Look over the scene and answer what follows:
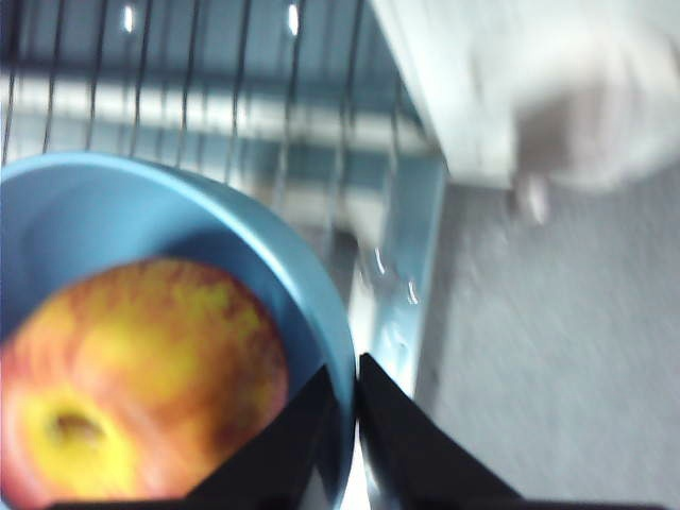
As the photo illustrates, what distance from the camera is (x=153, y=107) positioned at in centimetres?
27.2

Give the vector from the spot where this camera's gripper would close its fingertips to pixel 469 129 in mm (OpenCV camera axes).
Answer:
(34, -66, 16)

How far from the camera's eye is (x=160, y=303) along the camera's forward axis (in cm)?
10.3

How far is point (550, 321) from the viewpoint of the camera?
232 mm

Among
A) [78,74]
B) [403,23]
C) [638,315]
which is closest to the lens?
[403,23]

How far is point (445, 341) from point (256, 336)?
14.9cm

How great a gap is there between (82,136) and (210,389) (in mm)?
236

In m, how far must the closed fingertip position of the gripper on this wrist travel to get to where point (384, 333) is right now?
0.131

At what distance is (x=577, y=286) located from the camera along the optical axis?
0.229 metres

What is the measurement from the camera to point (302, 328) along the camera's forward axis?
13.3 centimetres

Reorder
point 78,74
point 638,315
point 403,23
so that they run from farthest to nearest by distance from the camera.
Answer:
point 78,74 → point 638,315 → point 403,23

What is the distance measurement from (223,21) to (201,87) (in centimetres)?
3.7

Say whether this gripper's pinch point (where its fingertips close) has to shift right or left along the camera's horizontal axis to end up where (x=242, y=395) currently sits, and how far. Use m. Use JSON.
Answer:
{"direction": "left", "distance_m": 0.025}

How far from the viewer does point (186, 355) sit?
0.332 feet

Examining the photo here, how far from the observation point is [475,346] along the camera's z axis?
24.1 cm

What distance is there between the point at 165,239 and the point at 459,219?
154mm

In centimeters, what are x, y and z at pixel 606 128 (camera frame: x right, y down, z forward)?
(7.0, -3.4, 13.0)

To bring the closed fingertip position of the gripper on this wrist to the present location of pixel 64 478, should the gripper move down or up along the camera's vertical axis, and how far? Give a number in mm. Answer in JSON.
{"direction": "down", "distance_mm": 20}

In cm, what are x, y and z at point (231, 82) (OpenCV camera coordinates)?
(-6.4, -9.4, 26.4)

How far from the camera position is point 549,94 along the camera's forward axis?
0.397 ft

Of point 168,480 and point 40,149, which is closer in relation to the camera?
point 168,480

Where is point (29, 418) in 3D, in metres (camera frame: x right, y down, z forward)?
(-0.070, 0.036, 0.105)

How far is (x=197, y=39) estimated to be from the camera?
0.265 meters

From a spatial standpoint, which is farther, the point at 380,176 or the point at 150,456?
the point at 380,176

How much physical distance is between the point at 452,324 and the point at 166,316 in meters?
0.170

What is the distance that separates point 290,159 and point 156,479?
19.0 centimetres
